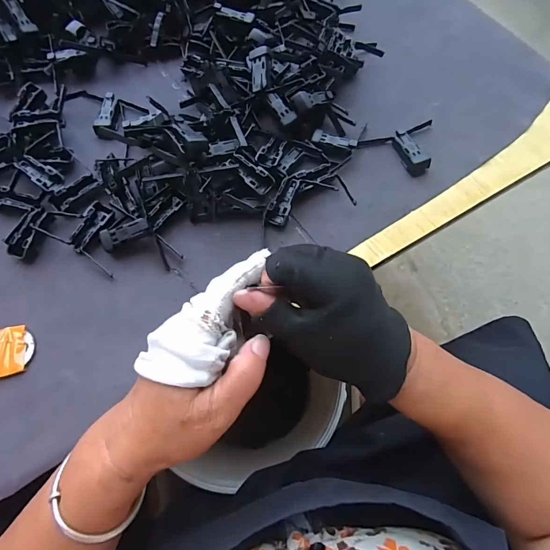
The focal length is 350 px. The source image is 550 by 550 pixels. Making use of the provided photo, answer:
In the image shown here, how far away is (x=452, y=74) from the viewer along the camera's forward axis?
1.298 feet

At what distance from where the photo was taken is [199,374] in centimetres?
20.9

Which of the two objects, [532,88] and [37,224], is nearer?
[37,224]

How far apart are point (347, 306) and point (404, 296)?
0.720m

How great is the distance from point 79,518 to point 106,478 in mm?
28

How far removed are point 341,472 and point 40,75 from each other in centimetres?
52.5

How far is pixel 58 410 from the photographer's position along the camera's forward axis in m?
0.279

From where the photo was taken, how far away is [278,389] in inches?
25.03

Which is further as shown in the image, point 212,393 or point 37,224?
point 37,224

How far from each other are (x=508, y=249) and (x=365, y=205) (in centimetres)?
74.7

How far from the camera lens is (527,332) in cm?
40.2

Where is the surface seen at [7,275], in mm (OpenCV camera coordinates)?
(-241, 0, 308)

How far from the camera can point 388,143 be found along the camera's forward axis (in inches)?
14.47

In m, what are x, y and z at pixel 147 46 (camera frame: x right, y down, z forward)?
(-0.150, -0.268, 0.383)

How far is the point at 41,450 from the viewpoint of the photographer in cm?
27.2

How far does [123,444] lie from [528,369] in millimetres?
364

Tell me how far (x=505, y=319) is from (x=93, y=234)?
444 millimetres

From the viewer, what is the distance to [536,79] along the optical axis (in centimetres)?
38.8

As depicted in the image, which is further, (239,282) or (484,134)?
(484,134)

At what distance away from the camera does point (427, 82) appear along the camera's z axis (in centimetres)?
39.2

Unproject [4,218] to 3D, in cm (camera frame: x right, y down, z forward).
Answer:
(-26.3, -5.6, 32.7)

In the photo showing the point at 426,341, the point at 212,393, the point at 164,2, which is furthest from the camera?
the point at 164,2

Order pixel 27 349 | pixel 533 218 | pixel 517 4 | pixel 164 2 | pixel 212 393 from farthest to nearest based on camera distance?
pixel 517 4 > pixel 533 218 > pixel 164 2 > pixel 27 349 > pixel 212 393
